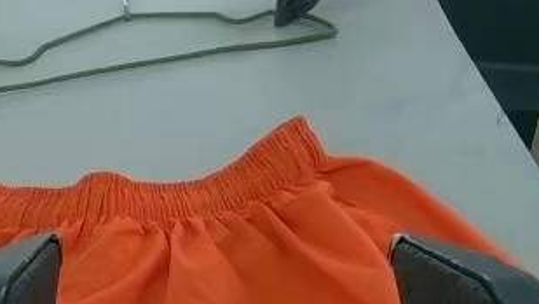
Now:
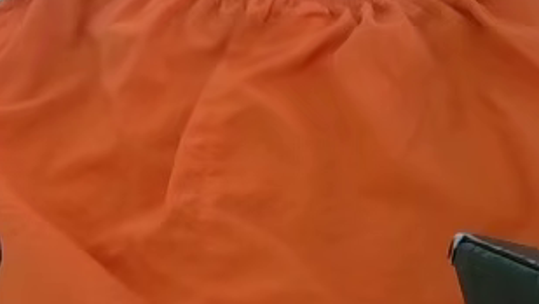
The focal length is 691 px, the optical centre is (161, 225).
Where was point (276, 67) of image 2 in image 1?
[90, 301]
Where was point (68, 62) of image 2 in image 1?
out of view
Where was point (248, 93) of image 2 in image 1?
out of view
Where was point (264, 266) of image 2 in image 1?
out of view
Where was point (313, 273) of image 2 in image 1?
out of view
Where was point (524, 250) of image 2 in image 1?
on the gripper
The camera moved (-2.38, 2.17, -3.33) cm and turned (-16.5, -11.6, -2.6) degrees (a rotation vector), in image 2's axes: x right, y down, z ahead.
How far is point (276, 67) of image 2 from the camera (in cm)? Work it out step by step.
Same point in image 1: (90, 301)
Lens distortion: small
Corrected for the turn = (90, 301) rotated by (16.5, 11.6, 2.6) degrees = (232, 100)
Disparity in x = 232 - 276 = -44 px
Pixels from centre = 232 - 161 = 71 px
Depth = (focal length * move right - pixels from centre * move ahead) / disparity = (691 * (-2.38) - 71 * (-3.33)) / (-44) = (-1644.58 - (-236.43)) / (-44) = -1408.15 / (-44) = 32.0 cm
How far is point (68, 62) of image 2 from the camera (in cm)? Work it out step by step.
Same point in image 1: out of view, so can't triangulate
Depth: about 37.2 cm
